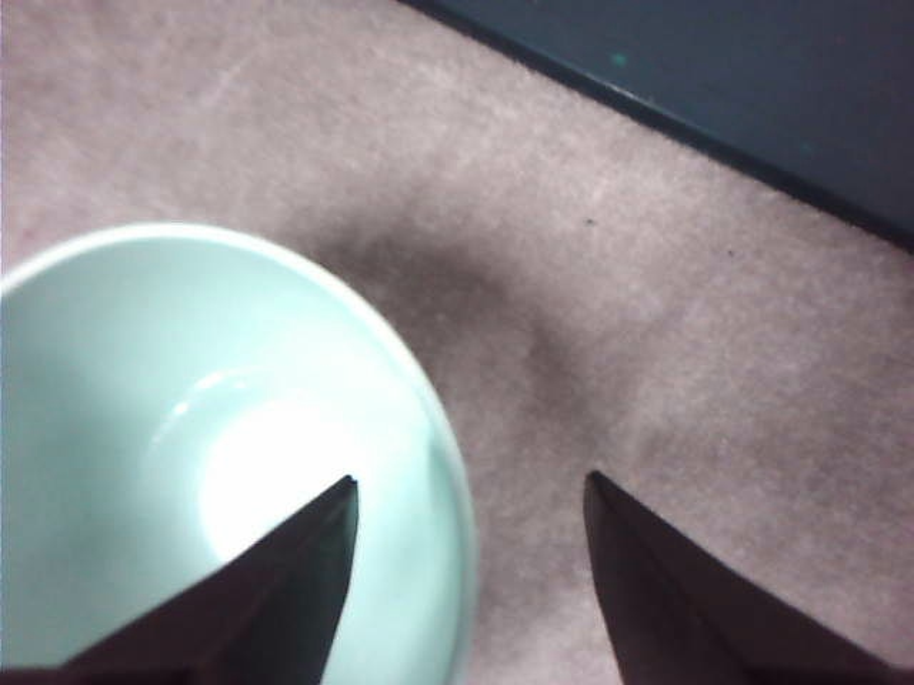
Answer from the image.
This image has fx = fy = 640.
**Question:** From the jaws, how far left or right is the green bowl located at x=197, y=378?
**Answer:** 0.070 m to the left.

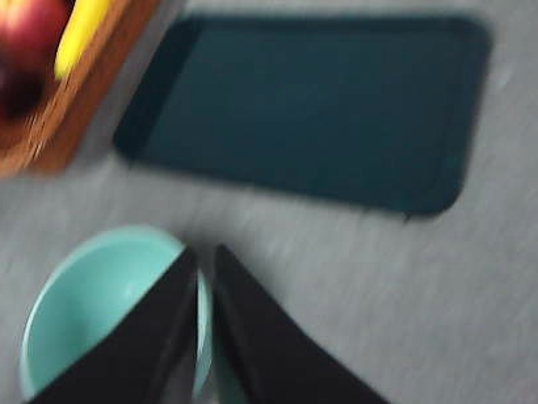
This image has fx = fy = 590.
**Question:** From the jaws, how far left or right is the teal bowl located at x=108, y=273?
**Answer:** 0.062 m to the left.

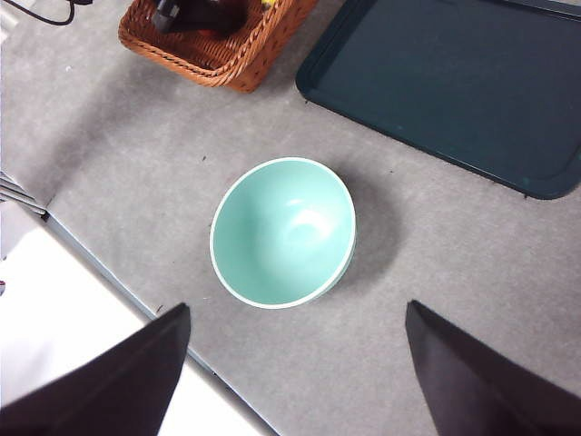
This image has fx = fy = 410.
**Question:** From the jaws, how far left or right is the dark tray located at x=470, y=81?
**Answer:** 0.147 m to the right.

